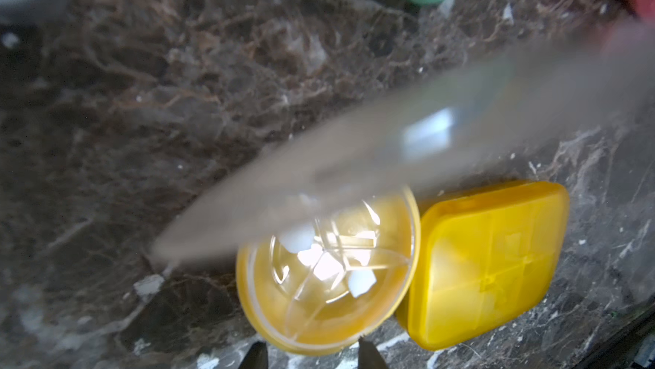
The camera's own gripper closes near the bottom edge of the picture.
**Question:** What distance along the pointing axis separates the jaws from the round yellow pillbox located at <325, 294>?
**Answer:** around 0.014 metres

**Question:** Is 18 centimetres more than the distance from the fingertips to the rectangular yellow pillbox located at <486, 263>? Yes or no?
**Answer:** yes

